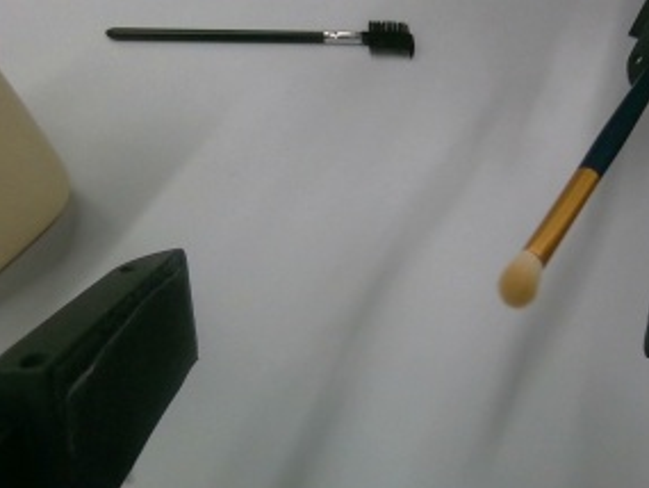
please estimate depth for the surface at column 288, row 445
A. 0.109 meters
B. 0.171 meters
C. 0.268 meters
B
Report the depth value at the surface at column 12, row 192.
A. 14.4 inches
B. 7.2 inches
B
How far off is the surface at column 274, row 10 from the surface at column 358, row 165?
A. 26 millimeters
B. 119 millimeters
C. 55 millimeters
B
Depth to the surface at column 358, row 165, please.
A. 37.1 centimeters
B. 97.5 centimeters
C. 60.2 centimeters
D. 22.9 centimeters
D
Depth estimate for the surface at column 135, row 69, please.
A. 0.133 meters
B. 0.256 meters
B
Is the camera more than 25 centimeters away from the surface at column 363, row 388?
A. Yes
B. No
B
